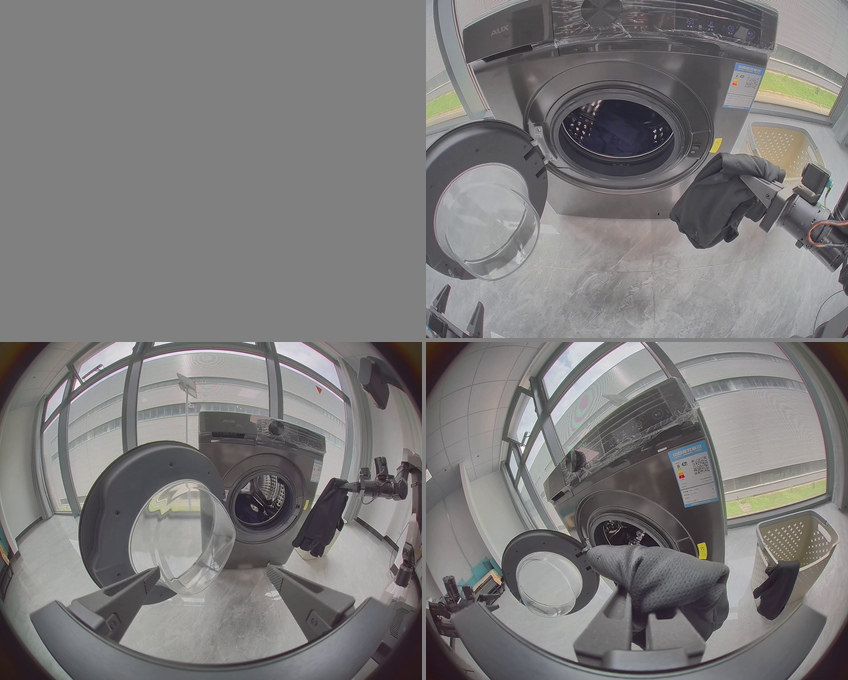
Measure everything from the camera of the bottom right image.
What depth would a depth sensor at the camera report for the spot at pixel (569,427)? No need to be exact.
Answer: about 111 centimetres
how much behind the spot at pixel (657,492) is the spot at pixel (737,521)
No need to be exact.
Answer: about 55 centimetres
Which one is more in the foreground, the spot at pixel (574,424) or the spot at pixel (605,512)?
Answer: the spot at pixel (605,512)
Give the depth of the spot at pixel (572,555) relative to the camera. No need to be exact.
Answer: about 42 centimetres
